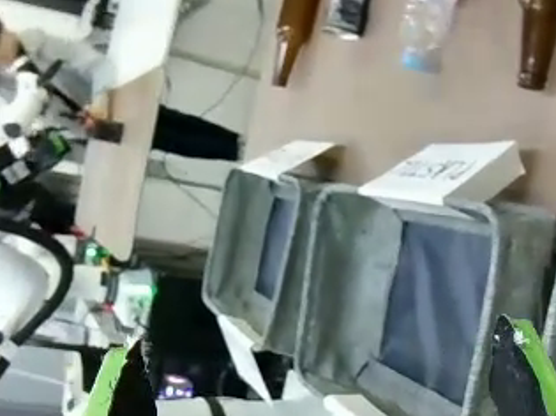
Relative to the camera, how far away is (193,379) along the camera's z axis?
230.0 cm

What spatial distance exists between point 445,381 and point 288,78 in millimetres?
615

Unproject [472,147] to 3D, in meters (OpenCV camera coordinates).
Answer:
(0.178, -0.056, 0.571)

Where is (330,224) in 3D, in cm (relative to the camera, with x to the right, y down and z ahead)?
(5.8, 1.8, 70.0)

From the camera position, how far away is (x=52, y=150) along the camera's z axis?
816 millimetres

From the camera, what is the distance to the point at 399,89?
758 millimetres

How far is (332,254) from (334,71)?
324mm

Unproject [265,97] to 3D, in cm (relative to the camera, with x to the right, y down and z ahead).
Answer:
(-2.2, -19.6, 113.3)

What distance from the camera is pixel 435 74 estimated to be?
0.703m

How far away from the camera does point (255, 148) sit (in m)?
1.139

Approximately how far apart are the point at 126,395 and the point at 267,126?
3.236 ft

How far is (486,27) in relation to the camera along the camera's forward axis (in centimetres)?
62.8

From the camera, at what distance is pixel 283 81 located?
104.1 centimetres

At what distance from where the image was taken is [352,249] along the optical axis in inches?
28.11

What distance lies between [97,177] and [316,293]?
1.978m

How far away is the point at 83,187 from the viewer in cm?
280.4

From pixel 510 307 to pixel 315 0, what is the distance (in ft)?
2.238

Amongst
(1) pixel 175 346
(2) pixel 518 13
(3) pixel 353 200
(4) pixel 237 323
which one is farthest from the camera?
(1) pixel 175 346

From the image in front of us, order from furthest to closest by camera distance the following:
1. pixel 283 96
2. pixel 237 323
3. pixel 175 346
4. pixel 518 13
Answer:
pixel 175 346
pixel 283 96
pixel 237 323
pixel 518 13

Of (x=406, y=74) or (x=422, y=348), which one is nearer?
(x=422, y=348)

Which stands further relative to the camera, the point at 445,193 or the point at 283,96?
the point at 283,96

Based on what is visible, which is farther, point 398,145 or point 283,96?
point 283,96

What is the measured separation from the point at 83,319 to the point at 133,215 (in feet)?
2.223
